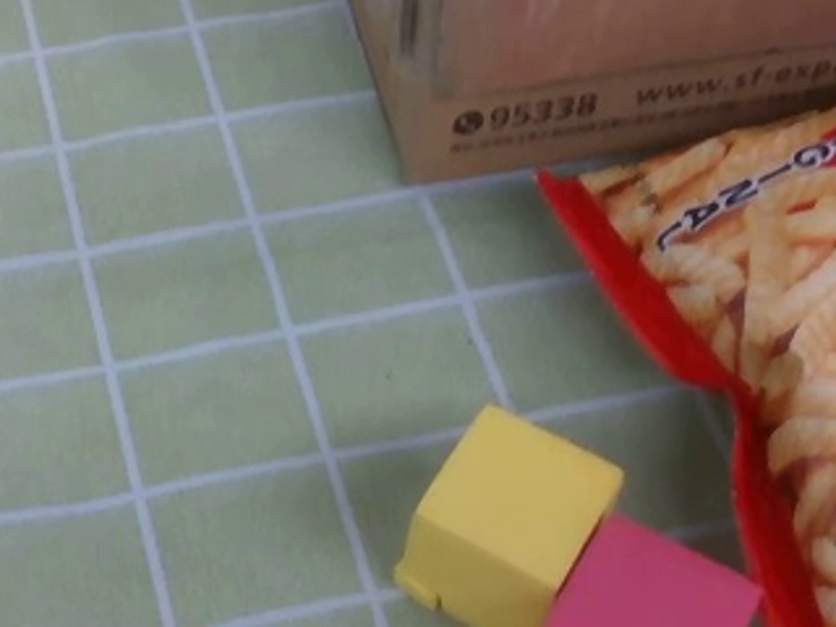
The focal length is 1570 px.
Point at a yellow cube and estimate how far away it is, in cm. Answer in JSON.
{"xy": [505, 523], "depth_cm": 34.1}
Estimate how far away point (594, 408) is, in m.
0.400
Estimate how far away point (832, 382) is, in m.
0.337
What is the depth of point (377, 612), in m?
0.368
